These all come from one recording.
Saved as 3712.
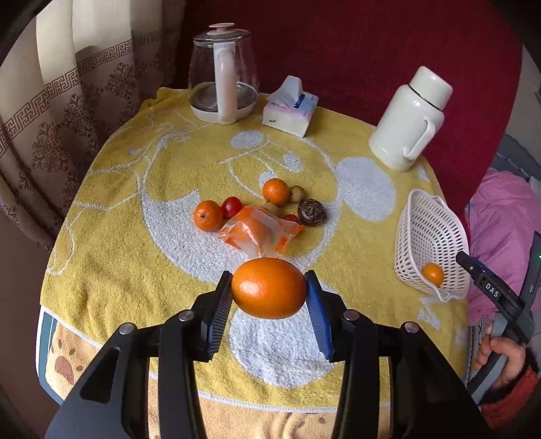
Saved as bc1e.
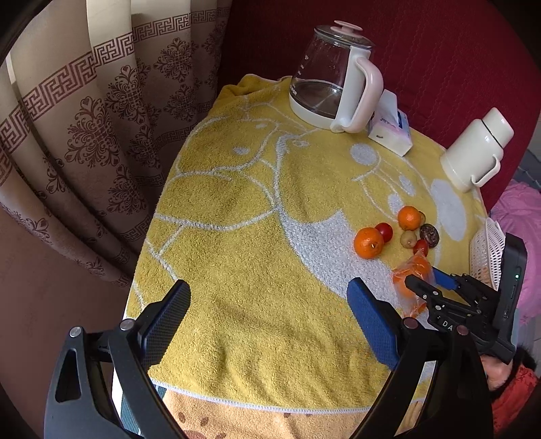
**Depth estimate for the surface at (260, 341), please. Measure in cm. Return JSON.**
{"answer_cm": 19.0}

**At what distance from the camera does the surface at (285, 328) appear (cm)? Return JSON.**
{"answer_cm": 20.1}

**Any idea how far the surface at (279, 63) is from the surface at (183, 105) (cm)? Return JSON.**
{"answer_cm": 46.2}

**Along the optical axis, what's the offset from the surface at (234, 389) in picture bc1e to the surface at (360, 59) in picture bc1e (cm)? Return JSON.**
{"answer_cm": 5.0}

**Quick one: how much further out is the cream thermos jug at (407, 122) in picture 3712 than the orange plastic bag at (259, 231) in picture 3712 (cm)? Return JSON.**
{"answer_cm": 7.8}

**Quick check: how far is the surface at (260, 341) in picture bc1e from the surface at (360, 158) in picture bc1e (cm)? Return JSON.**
{"answer_cm": 31.9}

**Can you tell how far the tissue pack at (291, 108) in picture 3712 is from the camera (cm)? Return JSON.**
{"answer_cm": 36.1}

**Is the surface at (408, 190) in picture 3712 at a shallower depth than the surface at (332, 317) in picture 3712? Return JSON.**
{"answer": false}

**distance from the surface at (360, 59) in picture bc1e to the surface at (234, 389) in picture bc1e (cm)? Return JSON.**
{"answer_cm": 44.7}

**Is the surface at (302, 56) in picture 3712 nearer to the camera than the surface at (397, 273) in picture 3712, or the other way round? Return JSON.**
{"answer": "surface at (397, 273) in picture 3712"}

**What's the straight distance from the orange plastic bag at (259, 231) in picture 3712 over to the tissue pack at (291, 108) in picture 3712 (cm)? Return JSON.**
{"answer_cm": 27.4}

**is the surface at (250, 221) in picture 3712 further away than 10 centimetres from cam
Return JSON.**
{"answer": true}

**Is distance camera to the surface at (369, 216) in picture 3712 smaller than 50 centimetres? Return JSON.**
{"answer": true}

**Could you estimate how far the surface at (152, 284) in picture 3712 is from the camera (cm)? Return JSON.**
{"answer_cm": 22.1}

